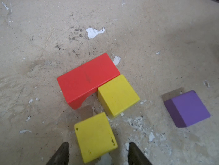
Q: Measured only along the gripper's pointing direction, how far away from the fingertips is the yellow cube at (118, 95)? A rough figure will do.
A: 3 cm along the approach axis.
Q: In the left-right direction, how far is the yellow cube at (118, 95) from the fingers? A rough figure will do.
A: About 2 cm right, I think.
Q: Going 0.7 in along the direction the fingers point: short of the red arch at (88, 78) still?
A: Yes.
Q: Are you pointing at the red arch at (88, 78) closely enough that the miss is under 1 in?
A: No.
